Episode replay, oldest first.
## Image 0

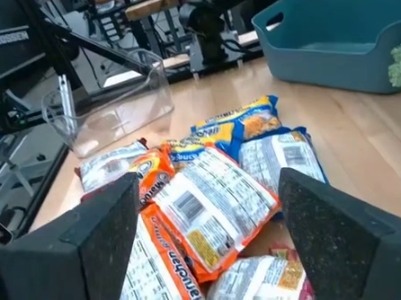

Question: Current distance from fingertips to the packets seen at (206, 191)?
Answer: 21.2 cm.

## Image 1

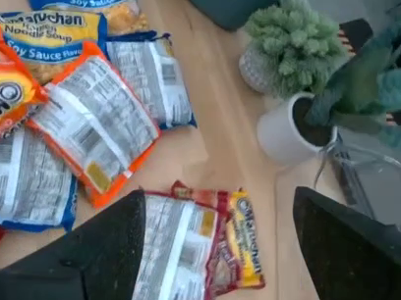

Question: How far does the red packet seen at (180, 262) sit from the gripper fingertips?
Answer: 22.7 cm.

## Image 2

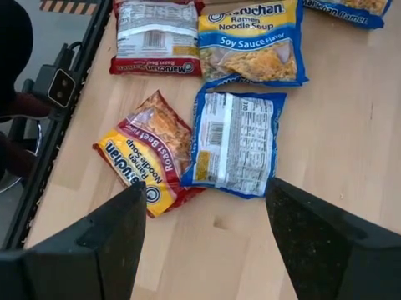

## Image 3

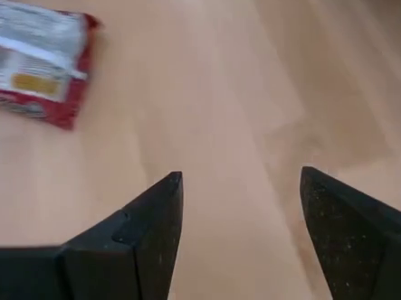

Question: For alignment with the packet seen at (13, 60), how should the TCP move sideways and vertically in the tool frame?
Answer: Left: 18.2 cm, up: 3.0 cm.

